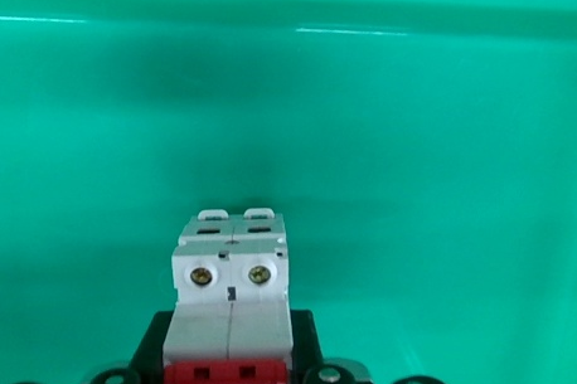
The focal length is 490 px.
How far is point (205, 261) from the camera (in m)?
0.148
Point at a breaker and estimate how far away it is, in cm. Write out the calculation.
Pixel: (229, 334)
Endpoints: (168, 334), (291, 334)
Apparent span = 291 − 168 = 123 px
Physical span ≈ 3.5 cm
Depth = focal length × physical span / apparent span = 490 × 3.5 / 123 = 13.9 cm
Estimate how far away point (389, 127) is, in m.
0.191
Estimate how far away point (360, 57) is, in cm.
18.4
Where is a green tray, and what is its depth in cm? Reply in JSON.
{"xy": [447, 120], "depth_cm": 19.1}
